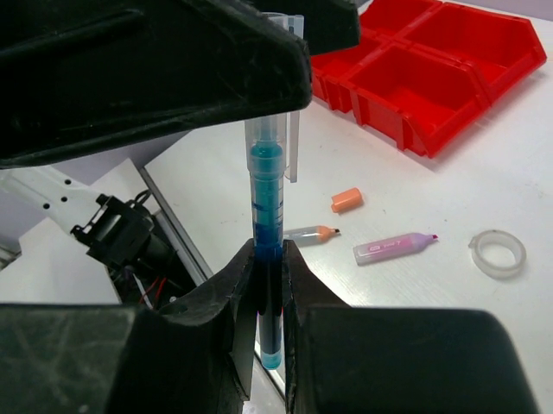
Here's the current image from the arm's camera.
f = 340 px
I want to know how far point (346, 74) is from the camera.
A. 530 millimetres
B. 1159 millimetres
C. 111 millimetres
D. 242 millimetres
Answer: A
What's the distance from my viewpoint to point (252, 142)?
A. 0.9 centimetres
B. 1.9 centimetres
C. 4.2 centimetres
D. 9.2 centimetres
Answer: D
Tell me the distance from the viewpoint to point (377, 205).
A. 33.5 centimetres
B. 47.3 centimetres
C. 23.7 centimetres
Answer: B
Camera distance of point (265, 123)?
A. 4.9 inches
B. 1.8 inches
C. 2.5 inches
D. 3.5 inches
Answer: D
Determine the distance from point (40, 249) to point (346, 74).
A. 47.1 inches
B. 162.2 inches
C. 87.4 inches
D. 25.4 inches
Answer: D
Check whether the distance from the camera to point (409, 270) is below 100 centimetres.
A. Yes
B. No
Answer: A
